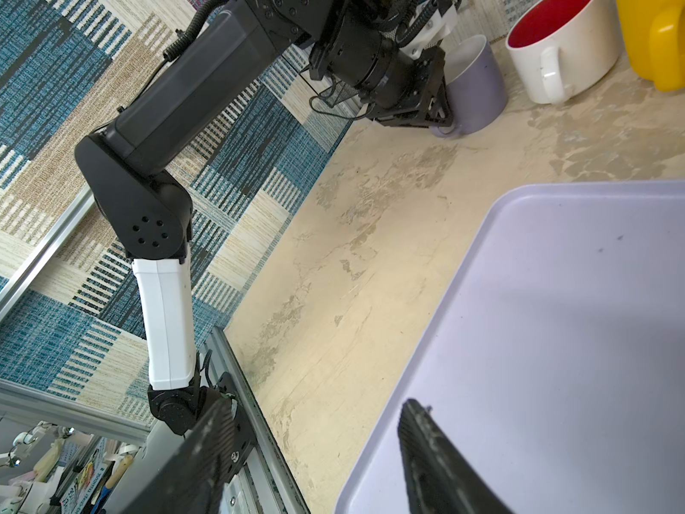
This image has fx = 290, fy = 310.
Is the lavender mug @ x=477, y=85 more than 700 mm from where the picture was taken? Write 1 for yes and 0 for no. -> 0
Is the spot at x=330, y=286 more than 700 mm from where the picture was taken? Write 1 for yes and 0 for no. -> 0
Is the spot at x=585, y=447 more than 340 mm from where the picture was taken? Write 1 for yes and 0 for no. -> 0
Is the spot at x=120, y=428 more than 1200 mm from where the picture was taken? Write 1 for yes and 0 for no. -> 0
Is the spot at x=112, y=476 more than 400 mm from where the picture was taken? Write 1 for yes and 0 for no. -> 1
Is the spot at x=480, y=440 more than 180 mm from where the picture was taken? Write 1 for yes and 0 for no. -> 1
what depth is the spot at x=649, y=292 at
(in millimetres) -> 225 mm
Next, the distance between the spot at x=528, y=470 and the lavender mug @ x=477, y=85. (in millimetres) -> 392 mm
